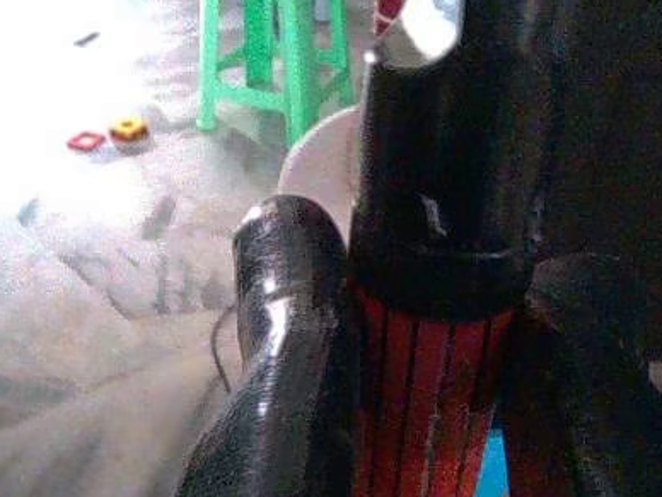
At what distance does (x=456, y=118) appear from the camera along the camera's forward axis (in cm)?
6.9

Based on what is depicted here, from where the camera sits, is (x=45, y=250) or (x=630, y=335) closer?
(x=630, y=335)

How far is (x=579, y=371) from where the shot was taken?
69 millimetres

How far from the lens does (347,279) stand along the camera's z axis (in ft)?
0.283

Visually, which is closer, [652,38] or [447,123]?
[447,123]

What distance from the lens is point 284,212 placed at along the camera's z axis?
10.2 cm

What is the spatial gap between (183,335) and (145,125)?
0.749m

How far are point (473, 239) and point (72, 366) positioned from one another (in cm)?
117.1

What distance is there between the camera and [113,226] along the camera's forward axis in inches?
56.68

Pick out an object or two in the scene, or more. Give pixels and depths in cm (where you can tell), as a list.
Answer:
- green plastic stool [268,29]
- smooth black sleeve [446,164]: 7.2 cm

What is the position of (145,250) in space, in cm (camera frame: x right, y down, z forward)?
(-35.8, 0.4, 138.2)

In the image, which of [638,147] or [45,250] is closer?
[638,147]

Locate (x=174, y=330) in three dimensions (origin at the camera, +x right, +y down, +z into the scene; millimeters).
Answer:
(-265, 141, 1210)

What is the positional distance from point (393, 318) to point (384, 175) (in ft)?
0.057

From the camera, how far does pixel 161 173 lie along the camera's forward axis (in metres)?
1.597

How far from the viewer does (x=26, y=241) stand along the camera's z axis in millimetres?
1397

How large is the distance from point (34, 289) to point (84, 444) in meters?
0.379

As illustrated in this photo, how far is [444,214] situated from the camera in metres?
0.073
